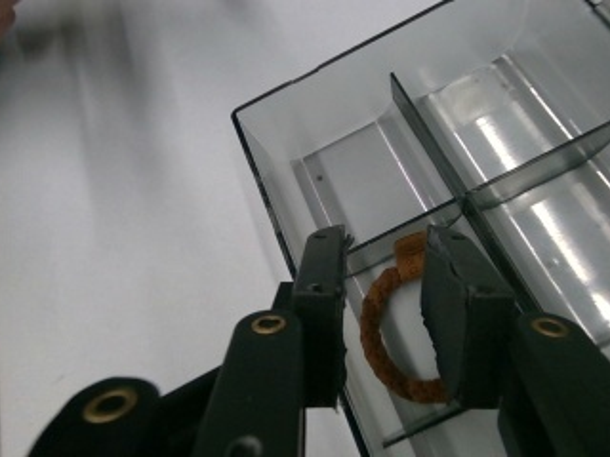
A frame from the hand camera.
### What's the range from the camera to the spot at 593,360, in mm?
57 millimeters

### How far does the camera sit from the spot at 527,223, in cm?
14.8 centimeters

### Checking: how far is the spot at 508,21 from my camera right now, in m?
0.157 meters

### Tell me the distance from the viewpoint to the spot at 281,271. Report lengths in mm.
175 millimeters

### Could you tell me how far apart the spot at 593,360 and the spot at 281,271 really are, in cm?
12.9 centimeters

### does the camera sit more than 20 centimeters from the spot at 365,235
no

